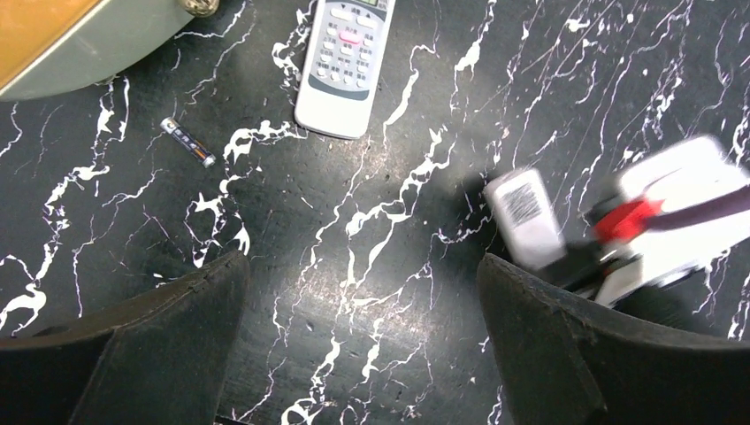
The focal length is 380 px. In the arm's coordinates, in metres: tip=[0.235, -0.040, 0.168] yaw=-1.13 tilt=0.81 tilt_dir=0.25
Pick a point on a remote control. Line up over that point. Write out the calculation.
Remote control: at (352, 21)
Going straight down, the gripper lands at: (325, 221)
Gap right in the image ≈ 0.018 m
Gap up in the image ≈ 0.143 m
Image right, in the arm's axes = (cos(yaw), sin(yaw)) = (cos(-1.13), sin(-1.13)) = (0.427, -0.904)
Image up, in the arm's axes = (-sin(yaw), cos(yaw)) = (0.904, 0.427)
Move = gap right · image right + gap up · image up = 0.018 · (0.427, -0.904) + 0.143 · (0.904, 0.427) = (0.137, 0.045) m
Target = tip + move = (0.235, -0.040) + (0.137, 0.045) = (0.372, 0.005) m
Distance to move = √(0.137² + 0.045²) = 0.144 m
Lined up already (within 0.02 m)? 0.144 ≥ 0.02, so no
